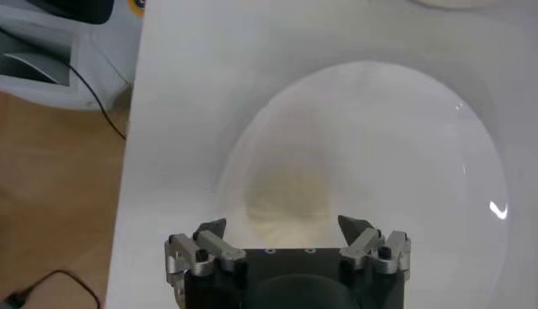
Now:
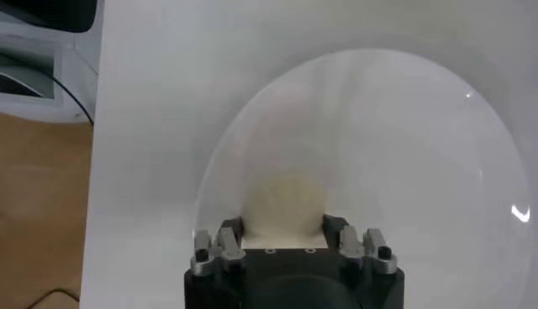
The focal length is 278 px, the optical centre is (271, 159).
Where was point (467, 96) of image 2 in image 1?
[457, 108]
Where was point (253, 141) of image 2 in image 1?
[266, 138]
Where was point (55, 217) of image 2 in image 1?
[62, 200]
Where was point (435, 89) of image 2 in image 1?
[428, 101]
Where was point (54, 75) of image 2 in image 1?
[71, 64]
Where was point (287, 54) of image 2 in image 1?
[300, 63]
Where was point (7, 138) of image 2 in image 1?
[19, 122]
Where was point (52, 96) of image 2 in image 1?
[67, 84]
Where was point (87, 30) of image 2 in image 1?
[104, 22]
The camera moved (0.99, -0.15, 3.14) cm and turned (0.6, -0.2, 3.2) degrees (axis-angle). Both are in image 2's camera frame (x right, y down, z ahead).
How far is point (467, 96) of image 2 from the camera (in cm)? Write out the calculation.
Same point in image 1: (457, 108)
Lens distortion: small
Without the rotation = (457, 108) rotated by (-0.6, 0.2, -3.2) degrees = (455, 101)
Shift in x = 455 - 467 = -12 px
Pixels from centre = 455 - 271 = 184 px
Depth = (focal length · move right - pixels from centre · move ahead) / shift = (278 · 0.99 - 184 · 3.14) / (-12) = (275.22 - 577.76) / (-12) = -302.54 / (-12) = 25.2 cm
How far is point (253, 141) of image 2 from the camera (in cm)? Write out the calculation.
Same point in image 1: (266, 138)
Lens distortion: small
Without the rotation = (266, 138) rotated by (-0.6, 0.2, -3.2) degrees = (266, 141)
Shift in x = 266 - 253 = 13 px
Pixels from centre = 266 - 271 = -5 px
Depth = (focal length · move right - pixels from centre · move ahead) / shift = (278 · 0.99 - (-5) · 3.14) / 13 = (275.22 - (-15.7)) / 13 = 290.92 / 13 = 22.4 cm
